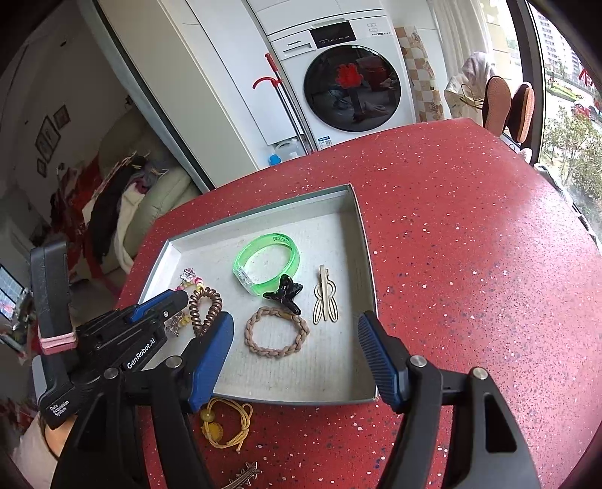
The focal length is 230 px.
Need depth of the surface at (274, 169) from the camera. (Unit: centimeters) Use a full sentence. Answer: The camera is separated from the surface at (274, 169) by 41.7 cm.
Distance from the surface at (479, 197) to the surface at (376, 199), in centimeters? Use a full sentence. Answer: The 3D distance between the surface at (376, 199) and the surface at (479, 197) comes to 13.2 cm.
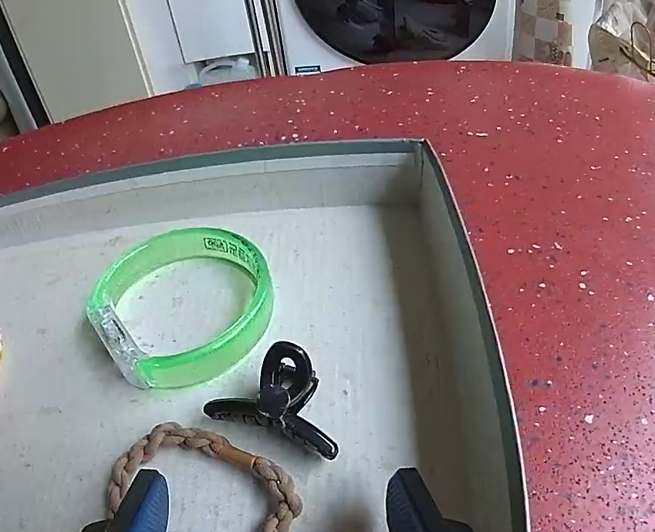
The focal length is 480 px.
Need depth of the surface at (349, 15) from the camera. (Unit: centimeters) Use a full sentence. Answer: The camera is separated from the surface at (349, 15) by 105.4 cm.
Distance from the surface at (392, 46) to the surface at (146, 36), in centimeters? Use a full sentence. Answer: The 3D distance between the surface at (146, 36) and the surface at (392, 46) comes to 58.4 cm.
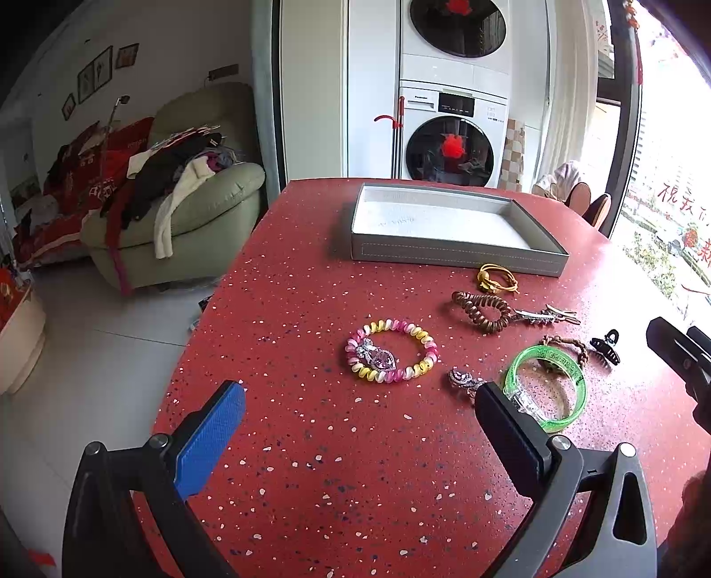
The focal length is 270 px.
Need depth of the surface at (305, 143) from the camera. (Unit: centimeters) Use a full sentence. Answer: The camera is separated from the surface at (305, 143) by 101.6 cm.
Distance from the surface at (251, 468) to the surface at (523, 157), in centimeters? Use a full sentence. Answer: The 3D distance between the surface at (523, 157) and the surface at (251, 468) comes to 178.6 cm.
